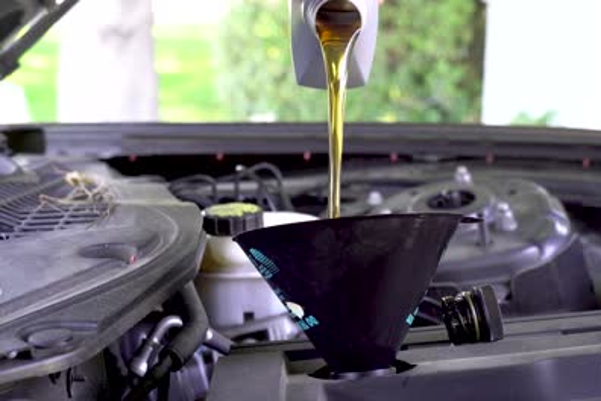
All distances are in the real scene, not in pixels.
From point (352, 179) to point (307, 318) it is 0.618 m.
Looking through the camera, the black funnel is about 0.779 m away.
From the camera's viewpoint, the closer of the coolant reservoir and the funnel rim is the funnel rim.
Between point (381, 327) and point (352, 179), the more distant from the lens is point (352, 179).
